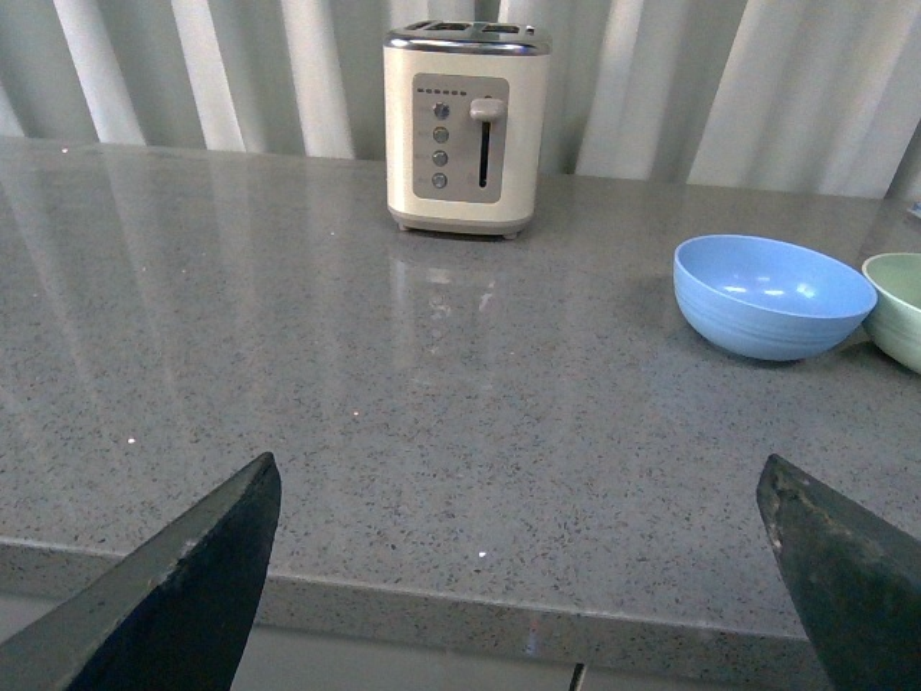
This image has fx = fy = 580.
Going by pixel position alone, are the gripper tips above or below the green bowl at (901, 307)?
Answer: The gripper tips appear below the green bowl at (901, 307) in the photo.
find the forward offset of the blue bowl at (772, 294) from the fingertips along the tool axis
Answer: 0.336 metres in the pointing direction.
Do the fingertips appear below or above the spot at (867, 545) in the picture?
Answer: In the picture, the fingertips are above the spot at (867, 545).
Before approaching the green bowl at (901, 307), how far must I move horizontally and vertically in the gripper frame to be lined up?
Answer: Go 0.282 metres right and 0.091 metres down.
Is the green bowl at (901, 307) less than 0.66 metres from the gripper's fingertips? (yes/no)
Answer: yes
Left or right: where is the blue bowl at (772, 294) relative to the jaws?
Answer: I'm going with right.
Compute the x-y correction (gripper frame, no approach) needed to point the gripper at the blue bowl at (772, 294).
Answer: The gripper should go 0.238 metres right and 0.115 metres down.
